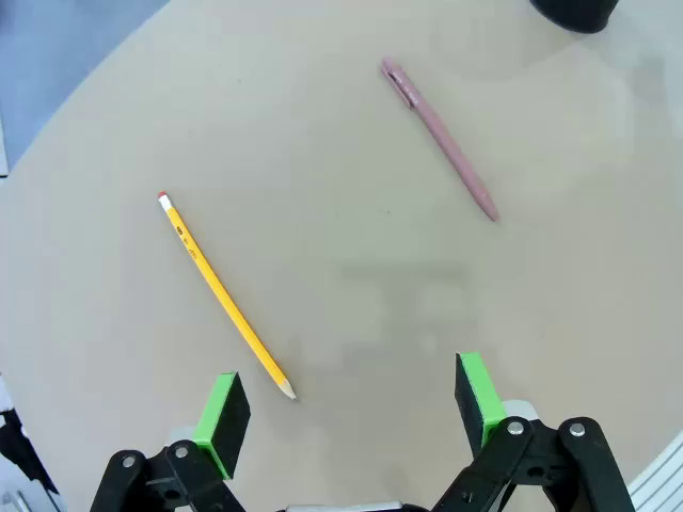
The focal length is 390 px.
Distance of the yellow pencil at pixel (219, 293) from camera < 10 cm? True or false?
false
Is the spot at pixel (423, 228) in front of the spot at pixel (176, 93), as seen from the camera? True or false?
true
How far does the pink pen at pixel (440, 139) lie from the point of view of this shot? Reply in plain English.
Measured from the camera, the pink pen at pixel (440, 139) is 25.0 cm away.
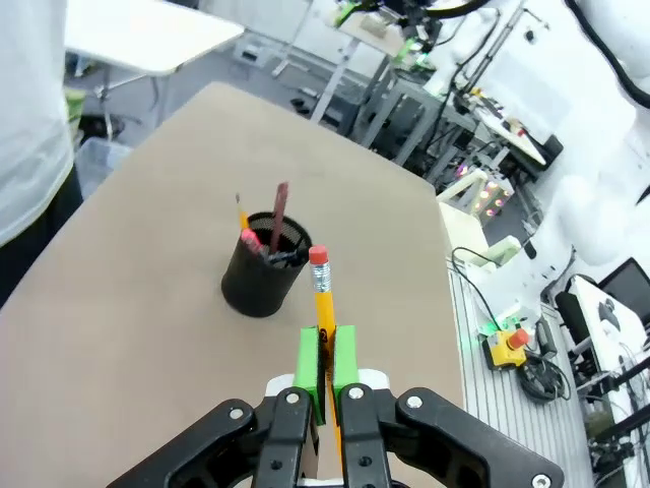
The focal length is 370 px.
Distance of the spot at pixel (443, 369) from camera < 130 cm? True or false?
true
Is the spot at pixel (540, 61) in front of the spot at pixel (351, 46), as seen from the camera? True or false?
false
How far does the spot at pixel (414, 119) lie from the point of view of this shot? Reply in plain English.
Measured from the camera, the spot at pixel (414, 119) is 258.7 cm away.
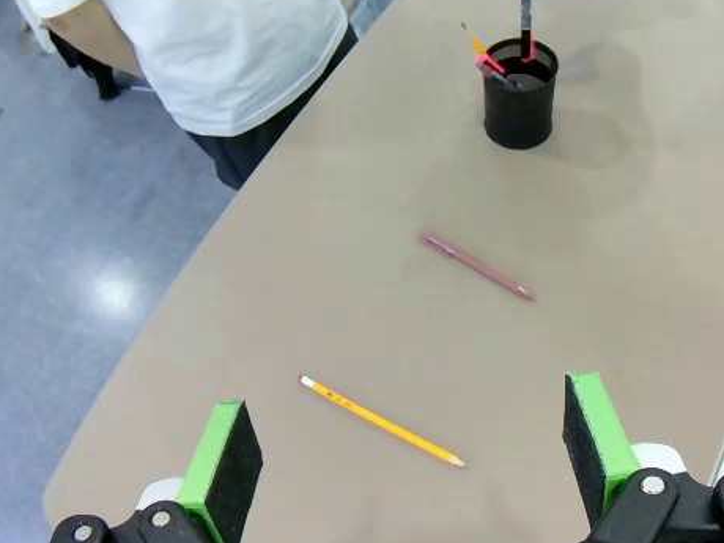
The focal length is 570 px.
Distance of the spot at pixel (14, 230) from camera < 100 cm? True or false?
false
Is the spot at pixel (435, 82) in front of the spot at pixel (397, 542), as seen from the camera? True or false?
false
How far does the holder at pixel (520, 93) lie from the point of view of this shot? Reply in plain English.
Measured from the camera, the holder at pixel (520, 93) is 55.2 cm away.
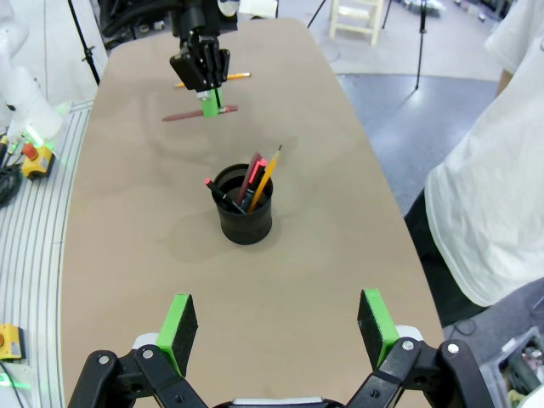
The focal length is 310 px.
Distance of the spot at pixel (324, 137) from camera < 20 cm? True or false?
false
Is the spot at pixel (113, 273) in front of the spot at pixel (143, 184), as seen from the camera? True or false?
true
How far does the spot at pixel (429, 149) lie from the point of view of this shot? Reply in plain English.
Measured from the camera, the spot at pixel (429, 149) is 185.0 cm away.
